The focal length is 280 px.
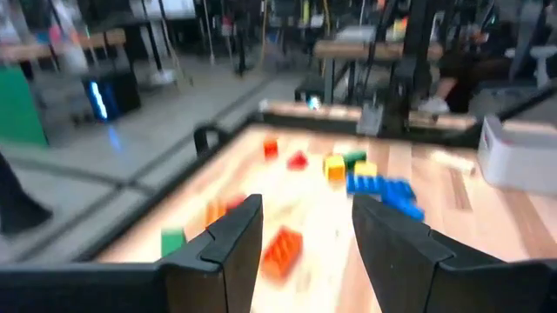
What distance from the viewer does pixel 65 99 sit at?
3.421m

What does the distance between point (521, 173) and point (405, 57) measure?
29.2cm

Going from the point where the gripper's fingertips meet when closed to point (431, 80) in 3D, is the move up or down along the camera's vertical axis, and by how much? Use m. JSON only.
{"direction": "up", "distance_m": 0.182}

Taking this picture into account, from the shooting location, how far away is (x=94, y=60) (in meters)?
3.624

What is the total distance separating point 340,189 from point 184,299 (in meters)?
0.478

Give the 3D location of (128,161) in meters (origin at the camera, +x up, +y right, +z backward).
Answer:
(-0.019, -1.371, -2.518)

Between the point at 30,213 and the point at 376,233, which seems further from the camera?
the point at 30,213

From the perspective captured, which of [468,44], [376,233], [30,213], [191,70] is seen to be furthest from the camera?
[191,70]

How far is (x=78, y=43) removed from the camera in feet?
10.088

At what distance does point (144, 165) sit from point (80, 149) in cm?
89.9

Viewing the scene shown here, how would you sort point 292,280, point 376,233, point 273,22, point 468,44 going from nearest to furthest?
point 376,233, point 292,280, point 468,44, point 273,22

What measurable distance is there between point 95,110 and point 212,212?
368.1 cm

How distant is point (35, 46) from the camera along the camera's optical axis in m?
2.722

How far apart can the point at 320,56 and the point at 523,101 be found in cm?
158.8

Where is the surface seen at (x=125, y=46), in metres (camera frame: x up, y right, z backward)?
(1.568, -2.159, -3.884)

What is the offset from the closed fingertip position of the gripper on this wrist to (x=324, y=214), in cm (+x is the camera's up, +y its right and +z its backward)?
(-6.8, 5.8, -33.7)

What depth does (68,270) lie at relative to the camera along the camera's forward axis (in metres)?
0.036

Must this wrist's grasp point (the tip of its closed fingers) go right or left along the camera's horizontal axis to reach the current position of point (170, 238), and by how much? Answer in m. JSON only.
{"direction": "left", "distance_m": 0.162}

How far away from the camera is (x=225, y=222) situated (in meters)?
0.080

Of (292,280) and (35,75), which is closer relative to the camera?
(292,280)

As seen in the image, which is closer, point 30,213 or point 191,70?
point 30,213

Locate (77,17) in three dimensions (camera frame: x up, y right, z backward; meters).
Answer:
(1.735, -2.502, -3.418)

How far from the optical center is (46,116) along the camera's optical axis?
328.0 centimetres

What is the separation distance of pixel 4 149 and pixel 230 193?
3.605 m

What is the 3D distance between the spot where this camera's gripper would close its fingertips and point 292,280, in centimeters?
26.9

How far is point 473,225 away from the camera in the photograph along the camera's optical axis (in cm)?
40.8

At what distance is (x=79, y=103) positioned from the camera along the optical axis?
11.602 ft
